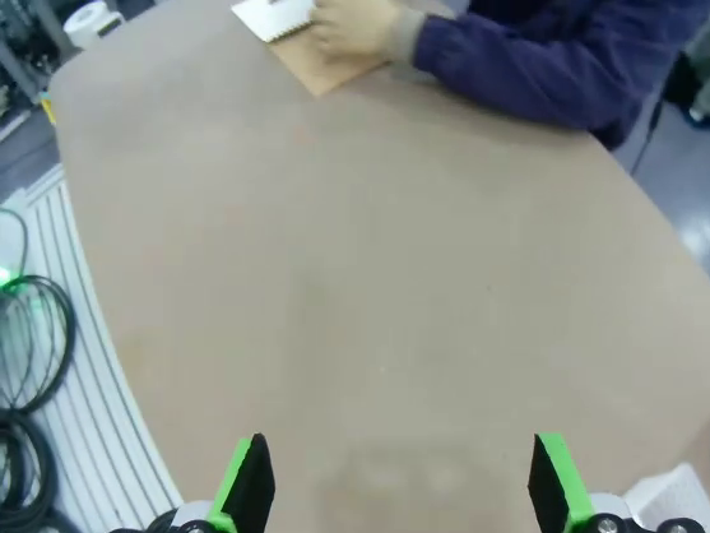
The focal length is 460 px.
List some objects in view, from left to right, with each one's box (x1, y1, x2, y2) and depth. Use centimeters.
white tape roll: [64, 0, 124, 50], 125.4 cm
brown cardboard sheet: [269, 28, 385, 97], 52.9 cm

